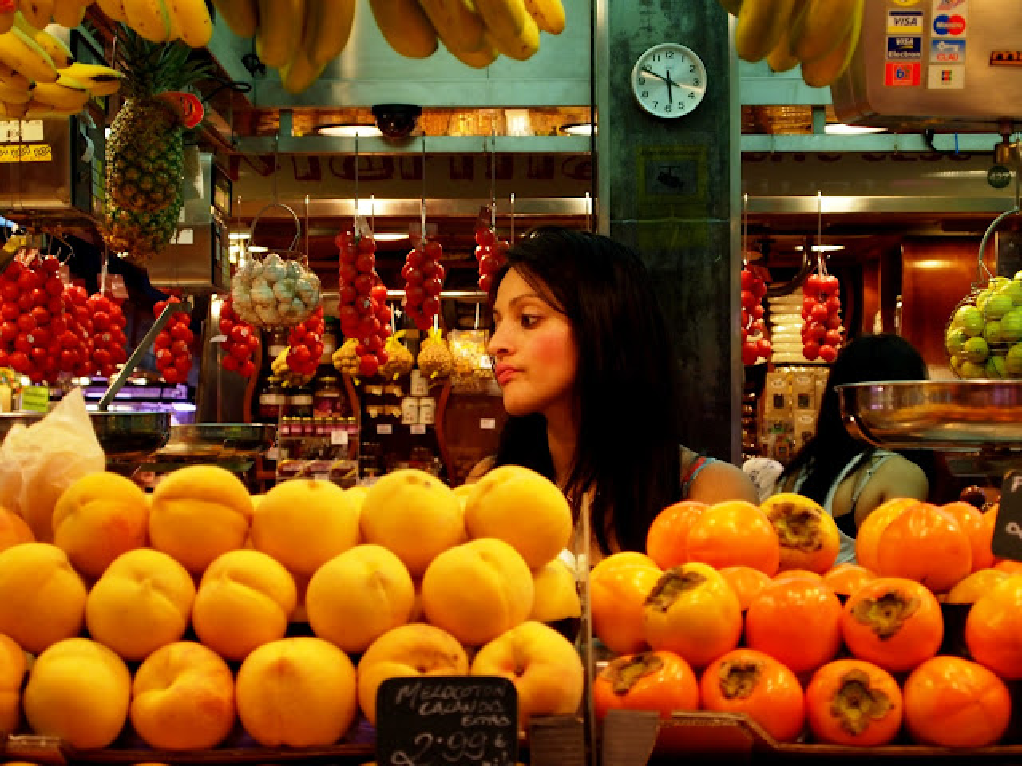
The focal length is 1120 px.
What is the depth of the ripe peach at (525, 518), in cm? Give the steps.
Edges: (471, 486), (571, 539)
True size ≈ 12.1 cm
Size in the image = sqrt((571 - 471)^2 + (539 - 486)^2) = 113 px
Distance from the camera = focal length * true size / size in the image = 1120 * 12.1 / 113 = 119.9 cm
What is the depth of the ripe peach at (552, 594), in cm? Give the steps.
Edges: (556, 557), (556, 621)
True size ≈ 7.0 cm
Size in the image = 621 - 557 = 64 px
Distance from the camera = focal length * true size / size in the image = 1120 * 7.0 / 64 = 122.5 cm
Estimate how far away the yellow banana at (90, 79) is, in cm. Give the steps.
Edges: (58, 70), (122, 79)
True size ≈ 20.6 cm
Size in the image = sqrt((122 - 58)^2 + (79 - 70)^2) = 65 px
Distance from the camera = focal length * true size / size in the image = 1120 * 20.6 / 65 = 355.0 cm
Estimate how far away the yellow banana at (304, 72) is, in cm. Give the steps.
Edges: (312, 61), (285, 90)
True size ≈ 7.5 cm
Size in the image = sqrt((312 - 285)^2 + (90 - 61)^2) = 40 px
Distance from the camera = focal length * true size / size in the image = 1120 * 7.5 / 40 = 210.0 cm
